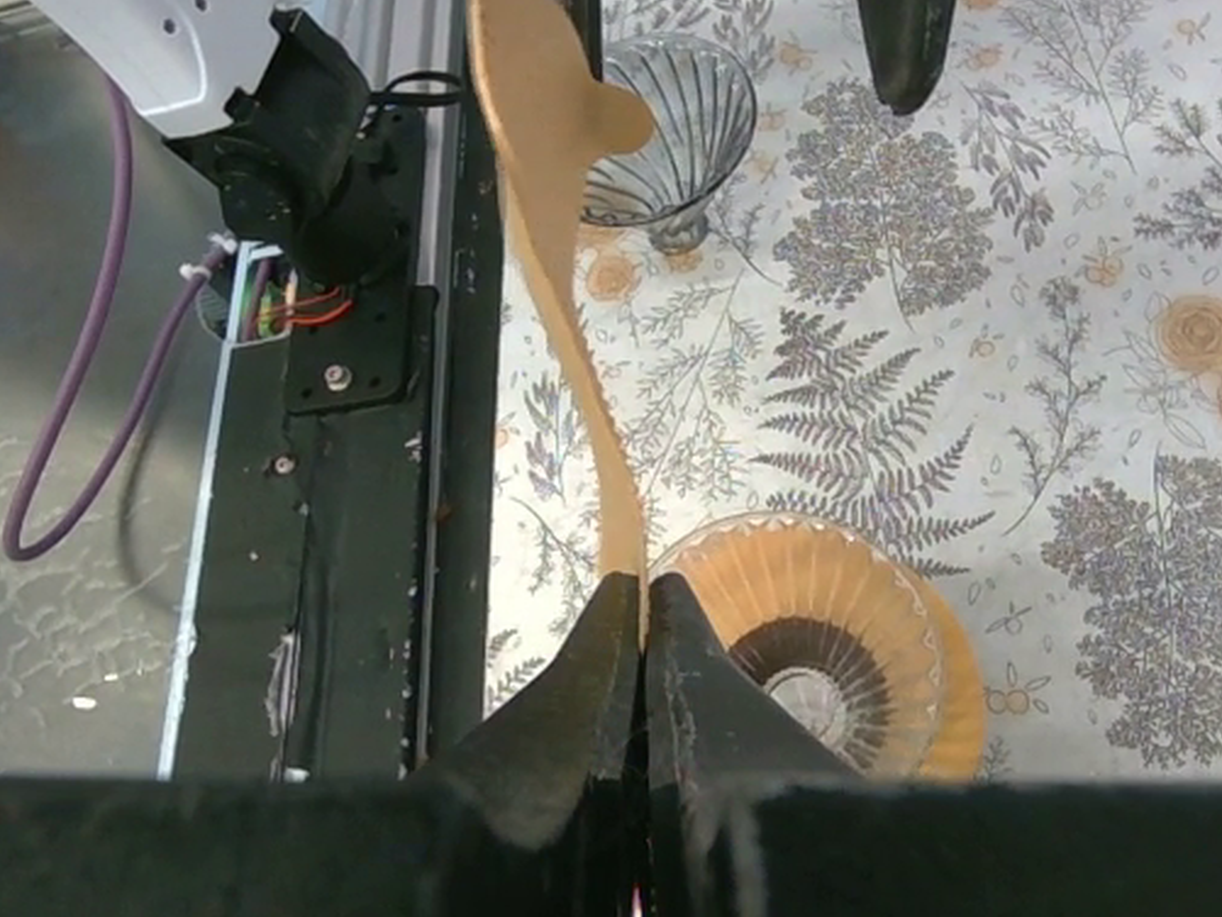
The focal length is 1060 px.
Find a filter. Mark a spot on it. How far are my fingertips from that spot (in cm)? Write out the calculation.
Where the fingertips would meet: pixel (645, 595), depth ≈ 14.9 cm
Filter: pixel (818, 610), depth ≈ 33.5 cm
Forward = object depth - fingertip depth = 33.5 - 14.9 = 18.6 cm
Right of the fingertips ≈ 5.4 cm
Down from the fingertips ≈ 2.8 cm
Total distance = sqrt(forward^2 + right^2 + down^2) = sqrt(18.6^2 + 5.4^2 + 2.8^2) = 19.6 cm
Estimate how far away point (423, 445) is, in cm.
54.3
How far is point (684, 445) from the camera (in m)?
0.508
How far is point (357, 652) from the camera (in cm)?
50.5
